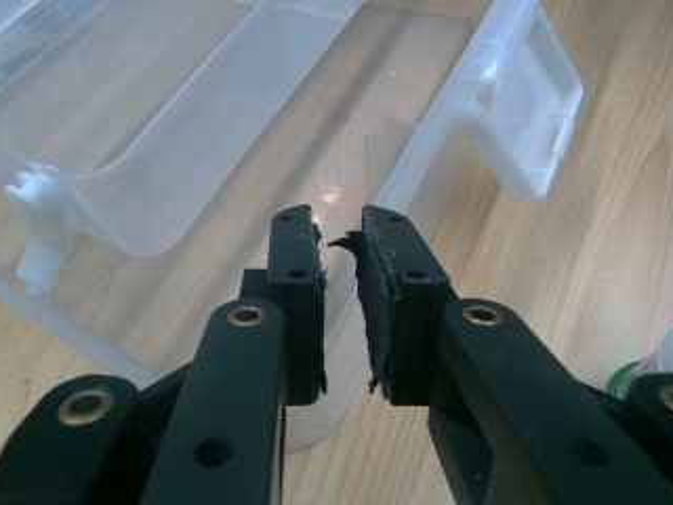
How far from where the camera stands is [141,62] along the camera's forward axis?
344mm

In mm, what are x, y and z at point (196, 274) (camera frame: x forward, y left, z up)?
(233, 73, -12)

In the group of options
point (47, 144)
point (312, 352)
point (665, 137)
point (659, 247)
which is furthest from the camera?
point (47, 144)

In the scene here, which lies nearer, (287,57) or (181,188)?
(181,188)

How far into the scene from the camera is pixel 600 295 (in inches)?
8.23

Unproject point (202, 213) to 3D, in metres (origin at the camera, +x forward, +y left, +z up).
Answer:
(0.255, 0.077, 0.022)

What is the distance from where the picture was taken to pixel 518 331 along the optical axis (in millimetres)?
73

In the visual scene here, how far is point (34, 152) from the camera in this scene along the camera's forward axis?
301 millimetres

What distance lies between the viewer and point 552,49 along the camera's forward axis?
0.188 metres

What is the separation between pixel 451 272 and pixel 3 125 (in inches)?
13.20

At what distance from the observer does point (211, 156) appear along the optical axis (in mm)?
275

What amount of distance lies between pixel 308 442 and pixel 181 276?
107mm

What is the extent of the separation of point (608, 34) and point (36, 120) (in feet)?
1.304

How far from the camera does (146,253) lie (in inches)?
9.54

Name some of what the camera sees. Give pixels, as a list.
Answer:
- thin clear wall (339, 306)

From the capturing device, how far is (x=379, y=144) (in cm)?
27.1

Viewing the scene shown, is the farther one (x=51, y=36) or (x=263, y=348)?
(x=51, y=36)

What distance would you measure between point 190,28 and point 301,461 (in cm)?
33.9
